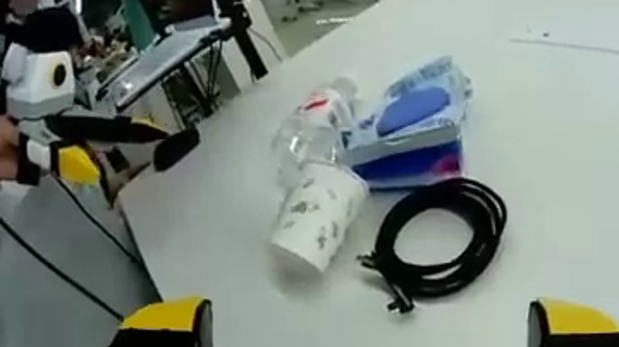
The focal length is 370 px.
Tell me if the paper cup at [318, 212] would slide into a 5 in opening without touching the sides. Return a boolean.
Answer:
True
